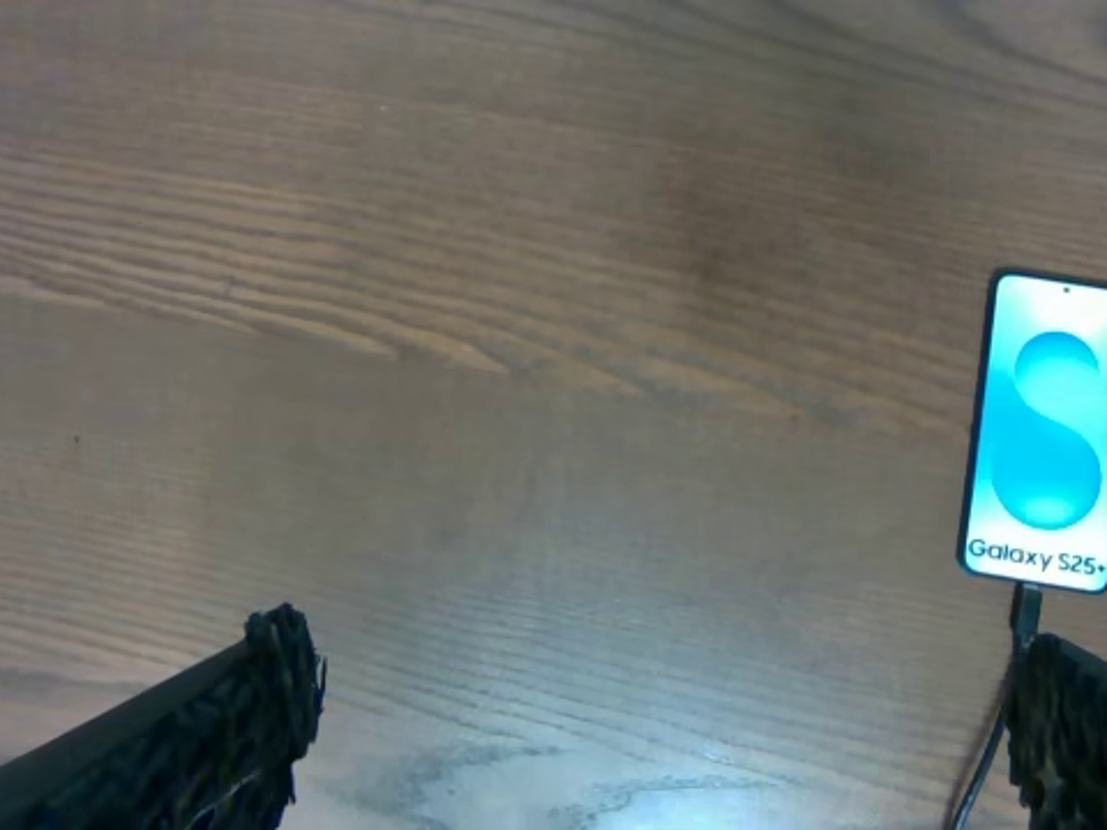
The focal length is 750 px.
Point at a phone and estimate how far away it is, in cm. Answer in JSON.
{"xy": [1050, 436], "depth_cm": 37.7}
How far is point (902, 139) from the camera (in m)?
0.406
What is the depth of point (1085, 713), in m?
0.083
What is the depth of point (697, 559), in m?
0.381
